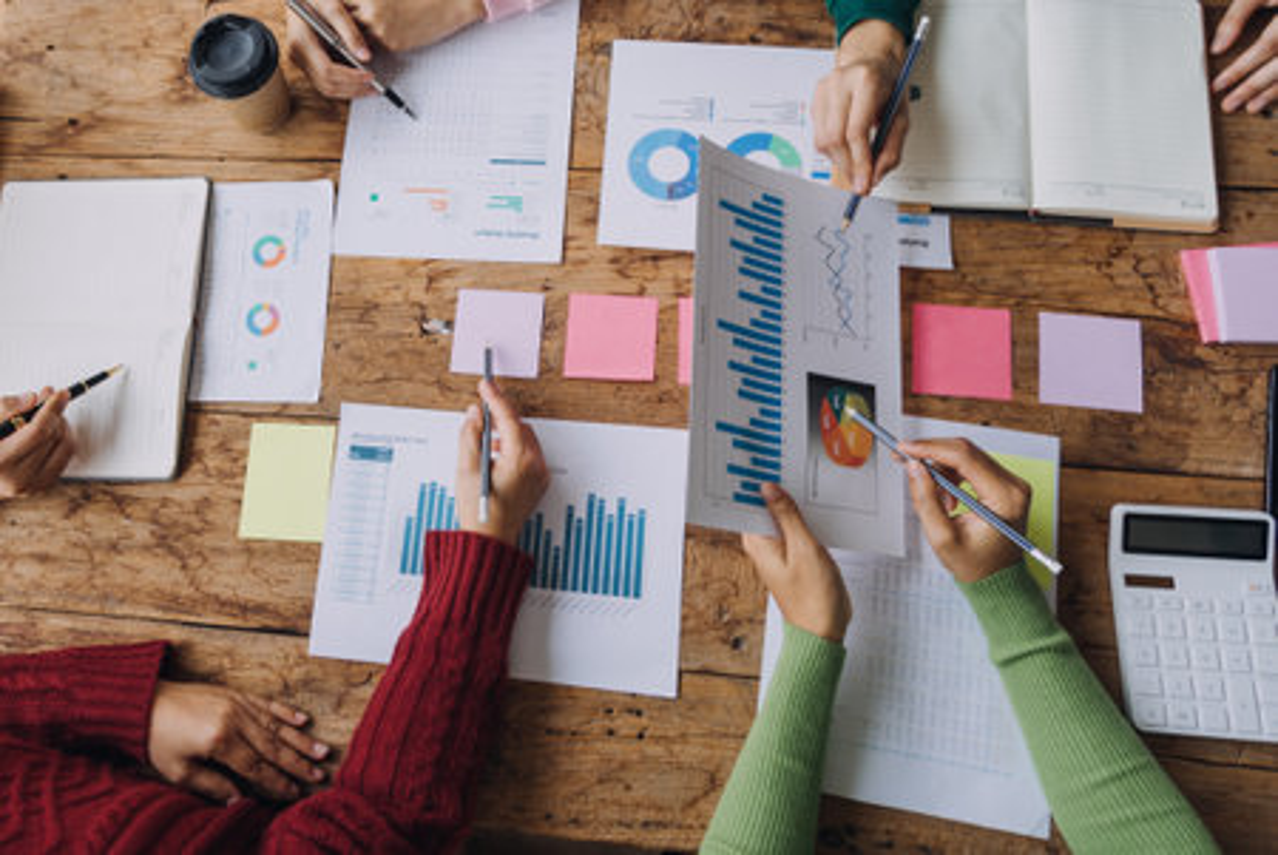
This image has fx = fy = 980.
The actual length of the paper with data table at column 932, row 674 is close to 10.5 in.
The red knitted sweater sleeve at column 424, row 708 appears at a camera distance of 25.7 in.
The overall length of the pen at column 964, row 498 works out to 6.8 in.
